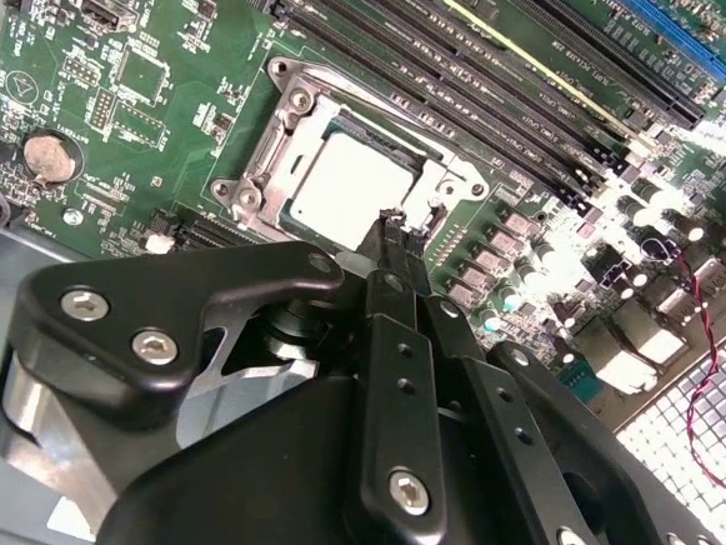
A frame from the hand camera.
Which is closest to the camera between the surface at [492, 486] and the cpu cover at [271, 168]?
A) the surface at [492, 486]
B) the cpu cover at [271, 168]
A
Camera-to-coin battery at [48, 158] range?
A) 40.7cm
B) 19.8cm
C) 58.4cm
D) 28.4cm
B
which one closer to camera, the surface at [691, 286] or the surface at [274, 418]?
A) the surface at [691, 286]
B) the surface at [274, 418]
B
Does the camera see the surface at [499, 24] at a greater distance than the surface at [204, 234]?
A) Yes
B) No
B
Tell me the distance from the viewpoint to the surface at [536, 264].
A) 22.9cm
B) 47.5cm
A
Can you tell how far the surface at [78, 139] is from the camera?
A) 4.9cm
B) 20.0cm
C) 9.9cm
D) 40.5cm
B
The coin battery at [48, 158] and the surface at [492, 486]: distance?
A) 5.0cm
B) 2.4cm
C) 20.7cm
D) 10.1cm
C
